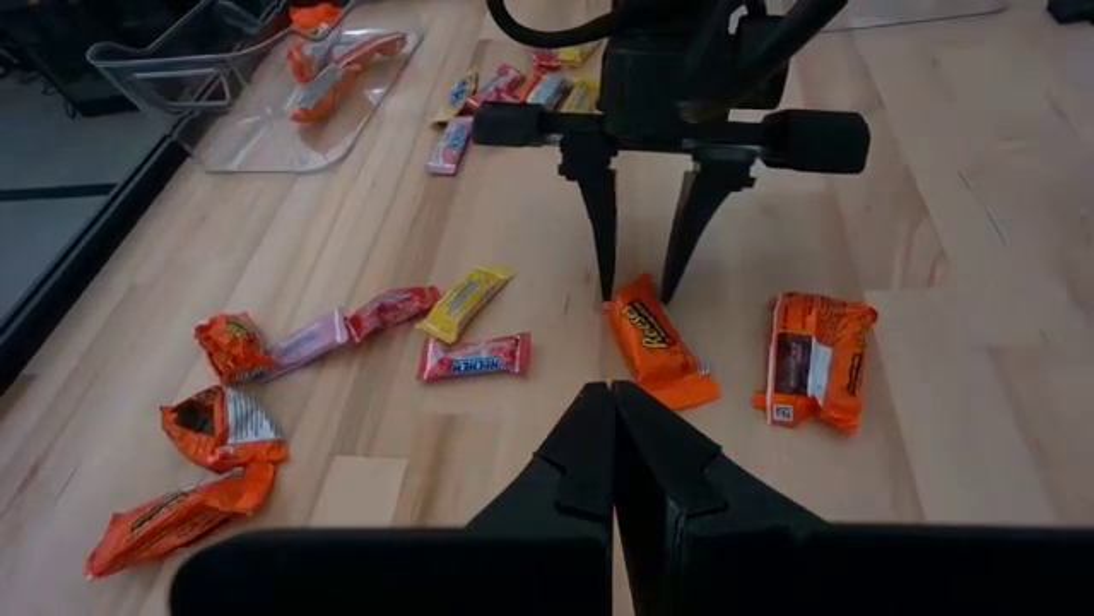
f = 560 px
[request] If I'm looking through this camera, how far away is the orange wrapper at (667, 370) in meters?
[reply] Maybe 0.272 meters.
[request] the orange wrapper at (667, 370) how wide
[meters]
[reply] 0.029 meters
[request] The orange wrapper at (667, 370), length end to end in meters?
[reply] 0.071 meters, roughly.
